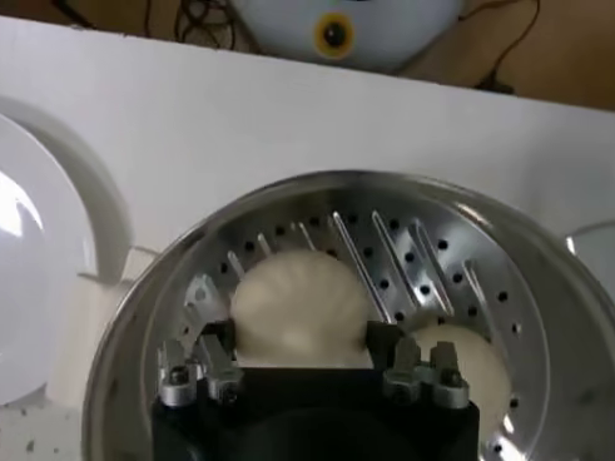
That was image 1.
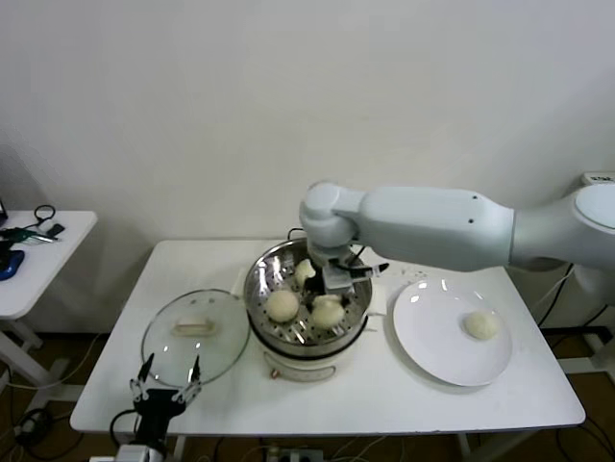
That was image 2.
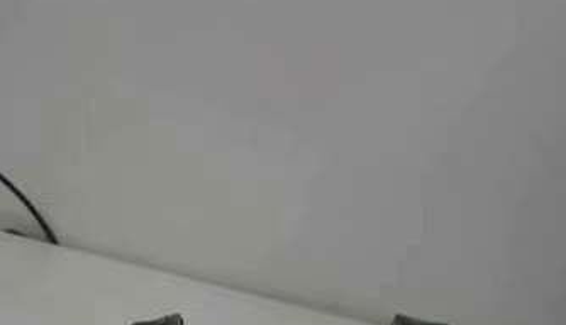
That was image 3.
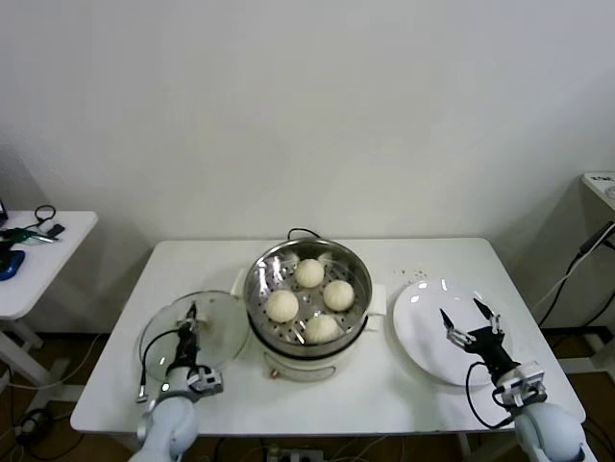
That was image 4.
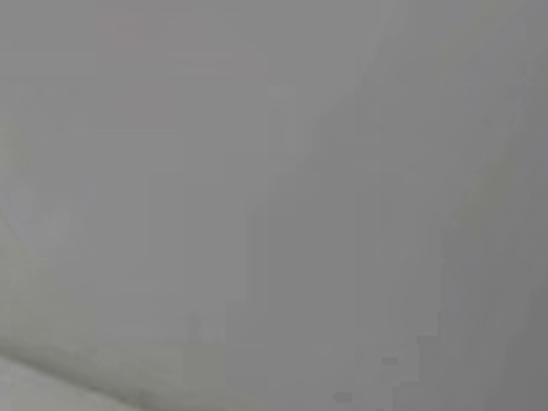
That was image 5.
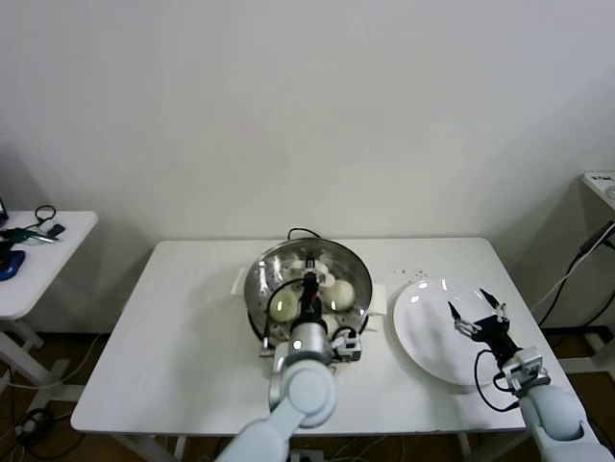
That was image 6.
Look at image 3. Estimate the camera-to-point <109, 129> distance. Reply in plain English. Roughly 628 mm.
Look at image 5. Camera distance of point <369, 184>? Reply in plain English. Close to 552 mm.
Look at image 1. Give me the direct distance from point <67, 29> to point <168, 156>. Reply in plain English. Straight line: 156 mm.
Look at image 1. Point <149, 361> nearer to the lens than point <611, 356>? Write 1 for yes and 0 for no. 0
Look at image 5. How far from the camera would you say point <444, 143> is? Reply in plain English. Close to 548 mm.
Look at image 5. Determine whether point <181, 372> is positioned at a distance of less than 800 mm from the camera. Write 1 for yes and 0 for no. 1
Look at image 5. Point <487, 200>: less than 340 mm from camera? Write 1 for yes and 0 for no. 0
